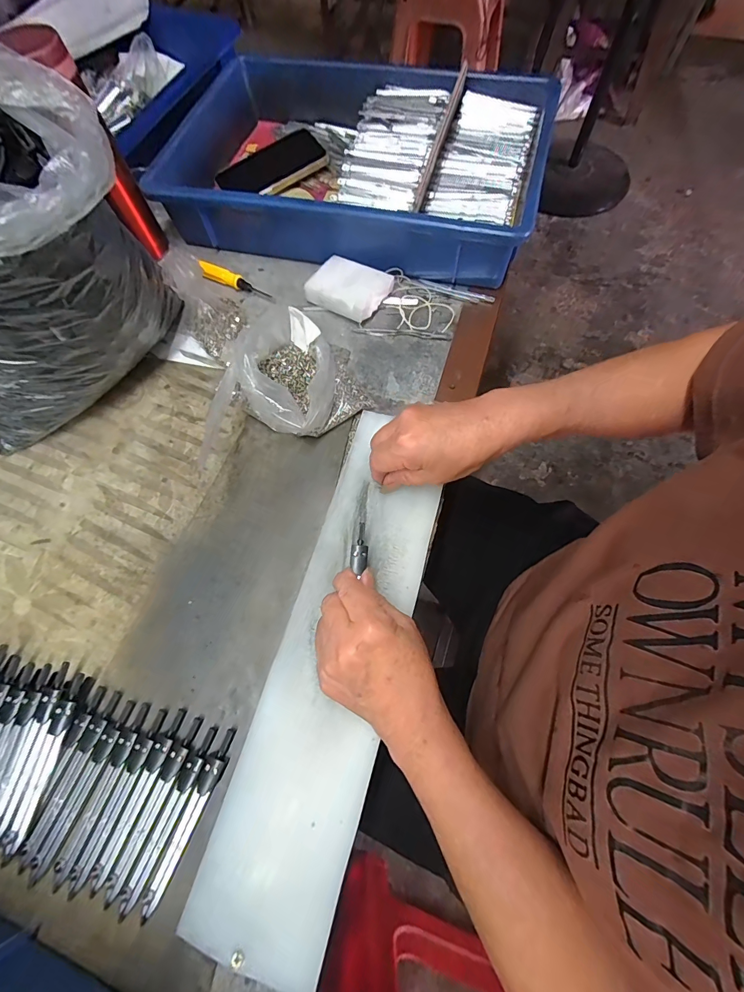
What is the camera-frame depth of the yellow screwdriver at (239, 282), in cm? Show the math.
Opposite edges: (200, 267), (272, 296)
Actual size across the view ≈ 9.2 cm
Size in the image = √((272 − 200)² + (296 − 267)²) = 78 px
Focal length ≈ 390 px
Depth = focal length × actual size ÷ size in the image = 390 × 9.2 ÷ 78 = 46.0 cm
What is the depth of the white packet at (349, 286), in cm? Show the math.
Opposite edges: (312, 274), (381, 304)
Actual size across the view ≈ 8.4 cm
Size in the image = √((381 − 312)² + (304 − 274)²) = 75 px
Depth = focal length × actual size ÷ size in the image = 390 × 8.4 ÷ 75 = 43.7 cm
